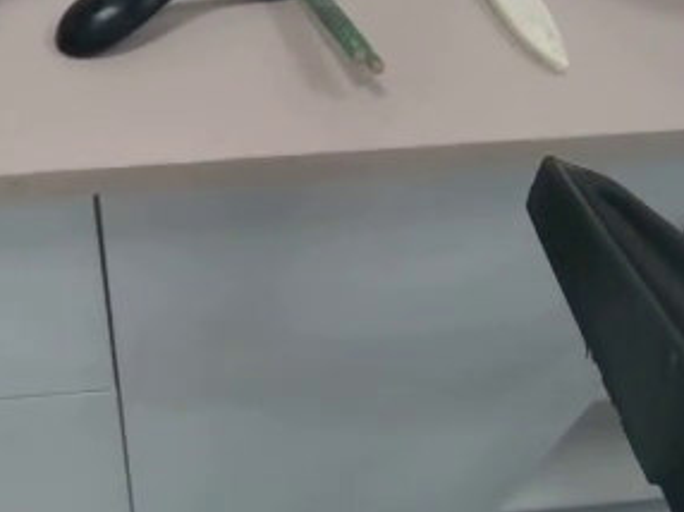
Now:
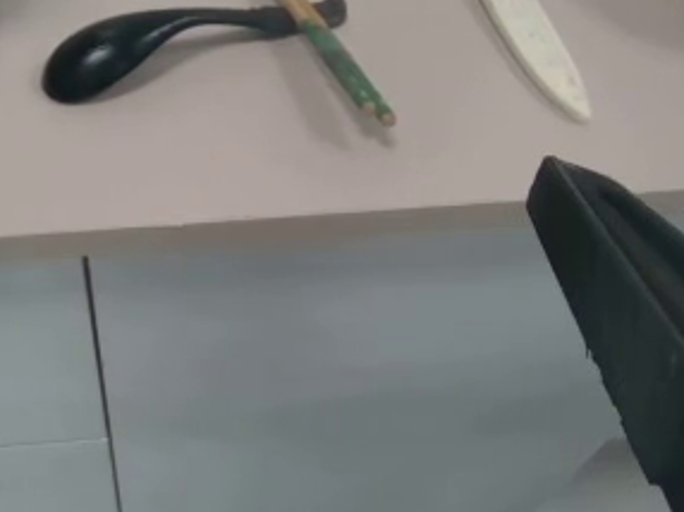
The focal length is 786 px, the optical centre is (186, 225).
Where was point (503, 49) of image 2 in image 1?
[487, 8]
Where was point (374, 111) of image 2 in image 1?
[364, 59]
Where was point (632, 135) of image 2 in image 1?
[607, 84]
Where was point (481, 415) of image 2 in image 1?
[474, 370]
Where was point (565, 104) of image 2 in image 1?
[544, 56]
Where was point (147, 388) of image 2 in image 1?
[153, 337]
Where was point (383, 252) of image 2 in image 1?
[375, 195]
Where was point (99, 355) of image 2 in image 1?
[108, 301]
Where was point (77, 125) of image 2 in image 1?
[87, 77]
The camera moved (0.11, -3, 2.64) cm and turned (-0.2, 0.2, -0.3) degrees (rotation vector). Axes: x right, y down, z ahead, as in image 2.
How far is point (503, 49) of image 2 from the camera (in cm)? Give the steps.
Match in image 1: (487, 8)
Lens distortion: small
Without the rotation = (487, 8) rotated by (0.2, -0.2, 0.3) degrees = (485, 7)
Shift in y = 7 - 49 = -42 px
Pixels from centre = 7 - 225 = -218 px
Depth = (focal length × move down - pixels from centre × move ahead) / shift = (786 × (-3) - (-218) × 2.64) / (-42) = (-2358 - (-575.52)) / (-42) = -1782.48 / (-42) = 42.4 cm
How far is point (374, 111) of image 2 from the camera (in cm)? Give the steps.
Match in image 1: (364, 59)
Lens distortion: small
Without the rotation = (364, 59) rotated by (0.2, -0.2, 0.3) degrees = (362, 57)
Shift in y = 57 - 111 = -54 px
Pixels from centre = 57 - 225 = -168 px
Depth = (focal length × move down - pixels from centre × move ahead) / shift = (786 × (-3) - (-168) × 2.64) / (-54) = (-2358 - (-443.52)) / (-54) = -1914.48 / (-54) = 35.5 cm
